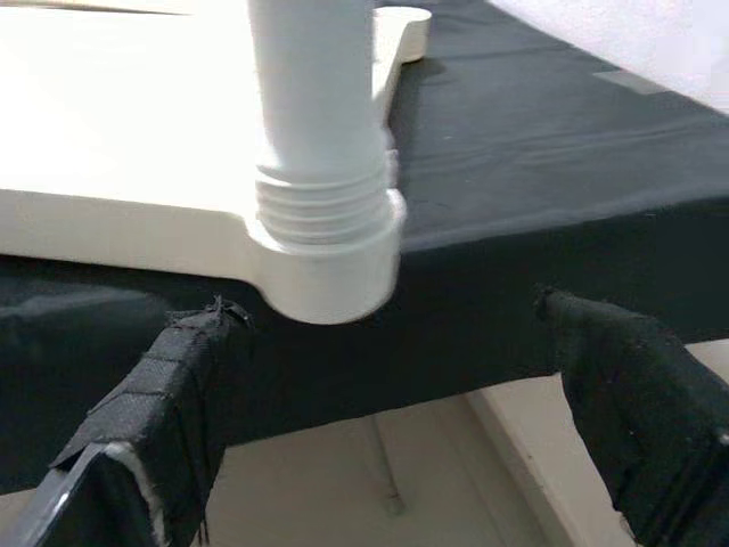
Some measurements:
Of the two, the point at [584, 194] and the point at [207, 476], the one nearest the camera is the point at [207, 476].
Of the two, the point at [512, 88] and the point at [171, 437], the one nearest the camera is the point at [171, 437].
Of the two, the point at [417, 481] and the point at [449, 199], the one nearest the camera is the point at [449, 199].
